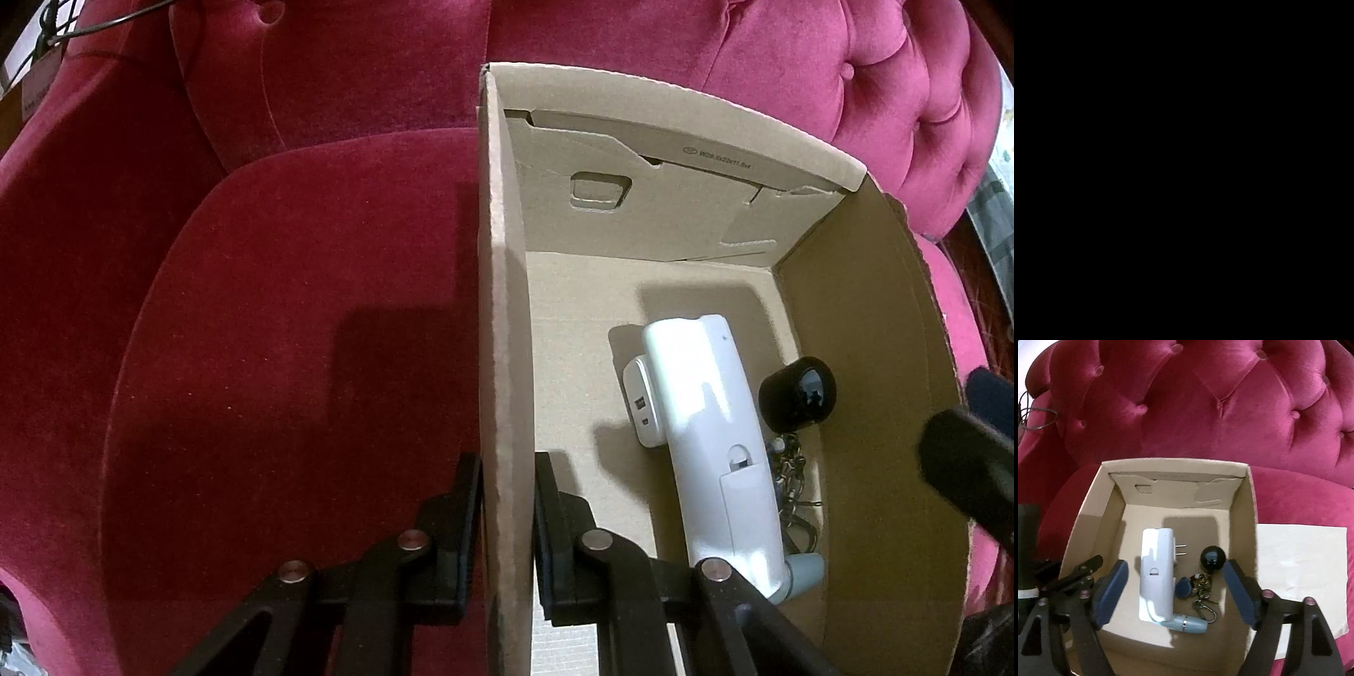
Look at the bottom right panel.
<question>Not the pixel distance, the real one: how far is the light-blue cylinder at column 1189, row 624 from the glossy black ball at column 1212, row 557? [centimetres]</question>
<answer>Straight line: 9.7 centimetres.</answer>
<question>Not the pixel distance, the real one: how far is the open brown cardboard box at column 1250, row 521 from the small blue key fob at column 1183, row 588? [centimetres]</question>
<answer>Straight line: 13.3 centimetres.</answer>
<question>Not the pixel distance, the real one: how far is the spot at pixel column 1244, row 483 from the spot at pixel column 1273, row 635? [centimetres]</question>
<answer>Straight line: 18.5 centimetres.</answer>
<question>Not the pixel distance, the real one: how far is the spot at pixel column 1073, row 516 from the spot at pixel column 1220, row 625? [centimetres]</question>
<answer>Straight line: 37.3 centimetres.</answer>
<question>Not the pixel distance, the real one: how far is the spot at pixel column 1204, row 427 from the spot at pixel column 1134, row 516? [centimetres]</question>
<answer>Straight line: 23.7 centimetres.</answer>
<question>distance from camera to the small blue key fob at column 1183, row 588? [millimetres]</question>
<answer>The depth is 210 millimetres.</answer>
